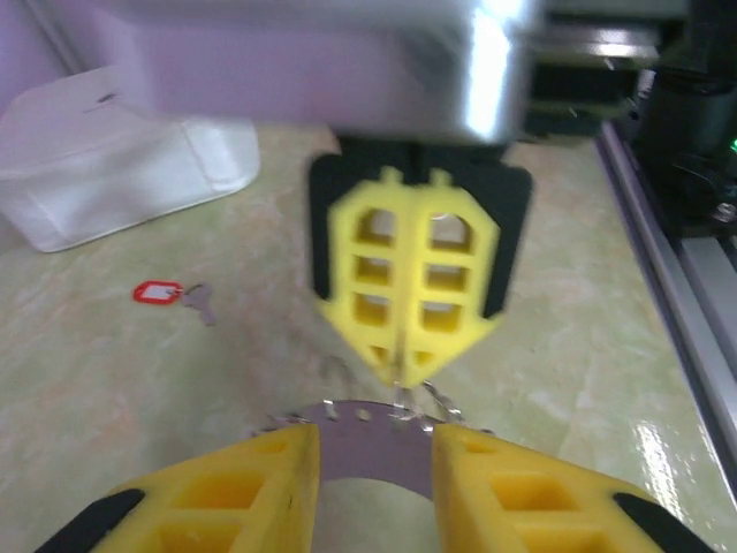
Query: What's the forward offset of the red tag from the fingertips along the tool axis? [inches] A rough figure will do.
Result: approx. 10 inches
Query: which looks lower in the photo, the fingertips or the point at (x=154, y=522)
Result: the point at (x=154, y=522)
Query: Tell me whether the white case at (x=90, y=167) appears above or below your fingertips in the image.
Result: above
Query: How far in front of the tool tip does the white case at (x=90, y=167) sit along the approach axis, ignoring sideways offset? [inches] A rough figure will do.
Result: approx. 13 inches
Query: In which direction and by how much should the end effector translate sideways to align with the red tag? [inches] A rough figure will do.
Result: 7 inches left
